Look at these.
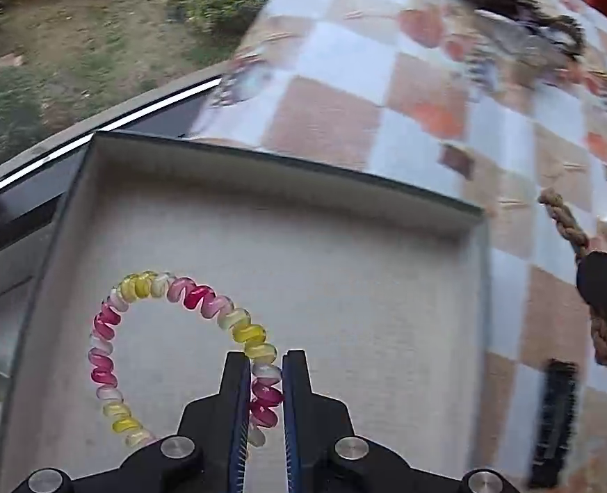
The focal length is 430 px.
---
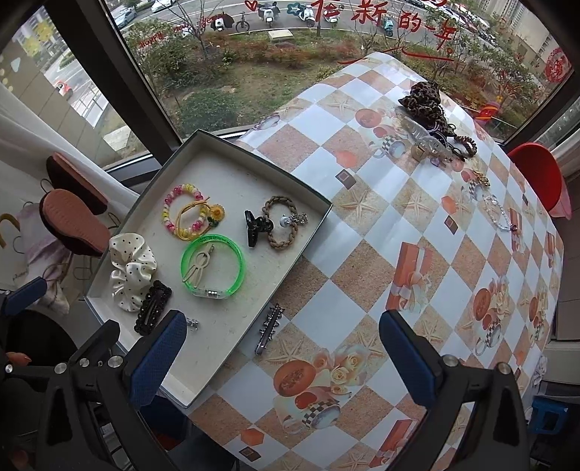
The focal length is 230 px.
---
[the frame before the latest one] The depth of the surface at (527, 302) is twenty-four centimetres.
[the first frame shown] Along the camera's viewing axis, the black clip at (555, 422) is twenty-one centimetres out.
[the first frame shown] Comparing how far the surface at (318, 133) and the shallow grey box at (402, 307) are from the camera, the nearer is the shallow grey box at (402, 307).
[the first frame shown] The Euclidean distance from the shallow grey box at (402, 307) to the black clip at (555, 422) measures thirteen centimetres.
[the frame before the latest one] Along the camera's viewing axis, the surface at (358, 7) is thirty-one centimetres out.
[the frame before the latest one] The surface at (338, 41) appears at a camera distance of twenty-nine centimetres.
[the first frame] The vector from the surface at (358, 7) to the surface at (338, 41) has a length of five centimetres.
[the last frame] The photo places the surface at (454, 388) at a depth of five centimetres.
